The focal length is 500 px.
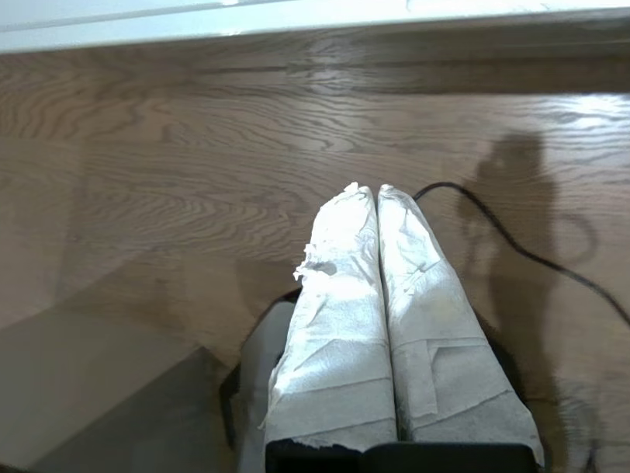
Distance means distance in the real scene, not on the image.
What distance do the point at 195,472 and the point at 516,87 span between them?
3.695 ft

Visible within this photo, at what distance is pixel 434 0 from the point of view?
27.1 centimetres

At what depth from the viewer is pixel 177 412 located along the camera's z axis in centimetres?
119.9

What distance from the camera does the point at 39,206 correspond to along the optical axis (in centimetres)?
144.3

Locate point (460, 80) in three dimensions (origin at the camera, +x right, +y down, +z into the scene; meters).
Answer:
(0.246, -0.264, 0.843)

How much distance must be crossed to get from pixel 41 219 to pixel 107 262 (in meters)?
0.264

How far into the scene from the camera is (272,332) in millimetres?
849

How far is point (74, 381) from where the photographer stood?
1.133 m

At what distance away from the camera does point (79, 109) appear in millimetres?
1274

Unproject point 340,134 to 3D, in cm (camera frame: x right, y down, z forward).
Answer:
(4.8, -19.6, 96.8)

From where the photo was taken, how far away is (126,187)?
1.266 m

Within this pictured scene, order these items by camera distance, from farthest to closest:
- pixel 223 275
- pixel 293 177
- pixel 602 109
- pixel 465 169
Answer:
pixel 223 275 → pixel 293 177 → pixel 465 169 → pixel 602 109

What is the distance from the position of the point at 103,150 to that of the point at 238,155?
0.410 meters

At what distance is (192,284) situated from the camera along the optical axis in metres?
1.250

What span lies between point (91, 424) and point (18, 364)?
0.347 metres

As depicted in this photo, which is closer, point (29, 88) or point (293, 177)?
point (293, 177)

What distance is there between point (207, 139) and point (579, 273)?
31.13 inches

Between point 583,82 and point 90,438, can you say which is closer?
point 583,82

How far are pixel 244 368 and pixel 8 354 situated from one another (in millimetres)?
733

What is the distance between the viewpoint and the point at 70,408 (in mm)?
1039

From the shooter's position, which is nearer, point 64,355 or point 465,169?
point 465,169

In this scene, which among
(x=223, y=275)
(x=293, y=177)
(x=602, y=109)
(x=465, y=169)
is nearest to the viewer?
(x=602, y=109)

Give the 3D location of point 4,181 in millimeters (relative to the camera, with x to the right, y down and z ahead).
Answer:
(-910, -162, 1488)
